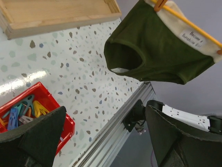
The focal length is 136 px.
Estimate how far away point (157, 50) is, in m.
0.327
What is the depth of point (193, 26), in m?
0.267
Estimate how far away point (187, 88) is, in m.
0.788
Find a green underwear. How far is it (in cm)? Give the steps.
Position in the image: (156, 56)
Endpoints: (118, 25), (196, 76)
Apparent size = sqrt((196 - 118)**2 + (76 - 25)**2) = 93 px
Real size ~ 23.6 cm
Depth = focal length * real size / apparent size = 136 * 23.6 / 93 = 34.5 cm
